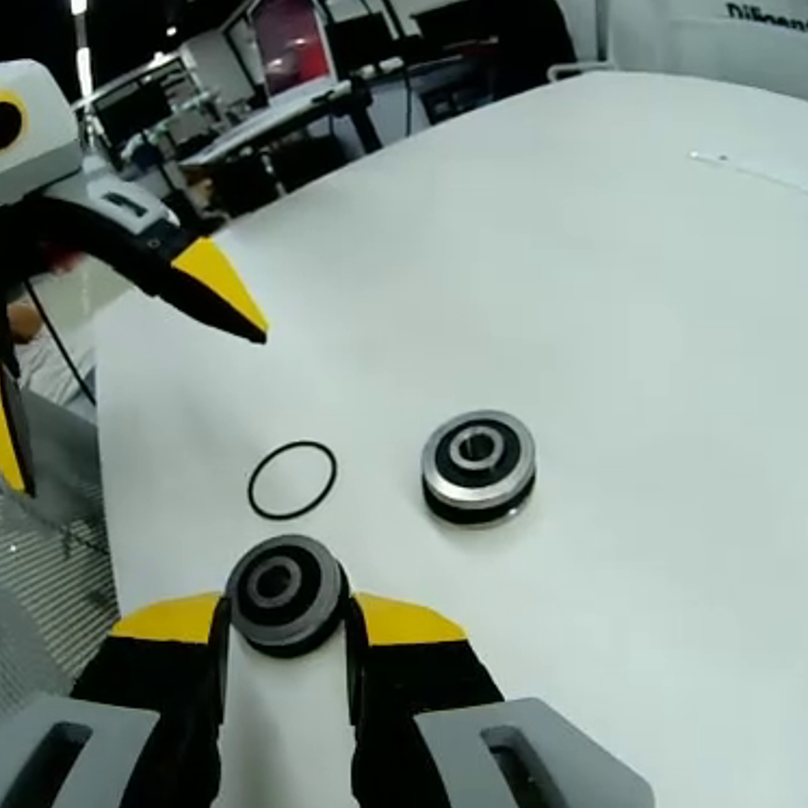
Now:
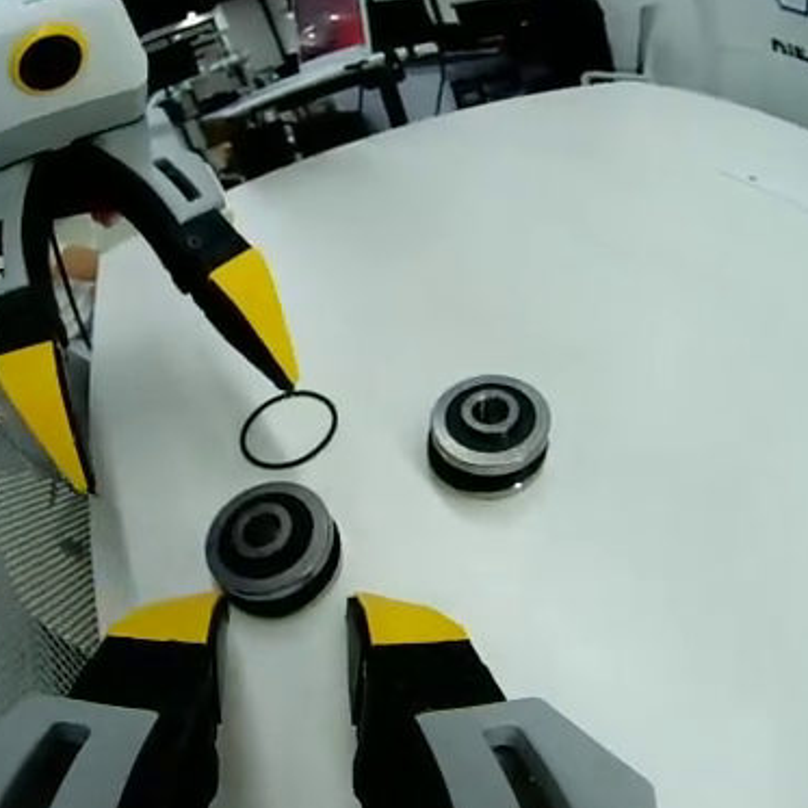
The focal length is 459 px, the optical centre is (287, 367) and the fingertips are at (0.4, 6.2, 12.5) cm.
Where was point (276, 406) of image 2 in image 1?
[278, 457]
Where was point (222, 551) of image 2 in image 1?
[239, 601]
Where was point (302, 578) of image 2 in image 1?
[313, 622]
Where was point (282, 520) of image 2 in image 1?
[292, 572]
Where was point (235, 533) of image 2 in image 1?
[249, 586]
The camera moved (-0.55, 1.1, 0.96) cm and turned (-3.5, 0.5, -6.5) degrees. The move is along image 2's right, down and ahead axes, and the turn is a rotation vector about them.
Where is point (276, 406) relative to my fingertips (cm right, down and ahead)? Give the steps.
Match in image 1: (278, 457)
Lens distortion: too large to triangulate
Estimated depth ≈ 20.4 cm
Right of the camera = (x - centre x) × depth / focal length = (276 - 287) × 20.4 / 459 = -0.5 cm
Down from the camera = (y - centre y) × depth / focal length = (406 - 367) × 20.4 / 459 = 1.7 cm
From the fingertips = (right, down, depth) - fingertips = (-0.5, 1.7, 20.4) - (0.4, 6.2, 12.5) = (-0.9, -4.5, 7.9) cm
Between the fingers? no
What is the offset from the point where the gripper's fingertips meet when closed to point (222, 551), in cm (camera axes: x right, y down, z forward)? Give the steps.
Match in image 1: (239, 601)
Lens distortion: too large to triangulate
Estimated depth ≈ 13.4 cm
Right of the camera ≈ -2.0 cm
Down from the camera ≈ 5.7 cm
From the fingertips = (right, down, depth) - fingertips = (-2.0, 5.7, 13.4) - (0.4, 6.2, 12.5) = (-2.4, -0.5, 0.9) cm
Between the fingers? maybe
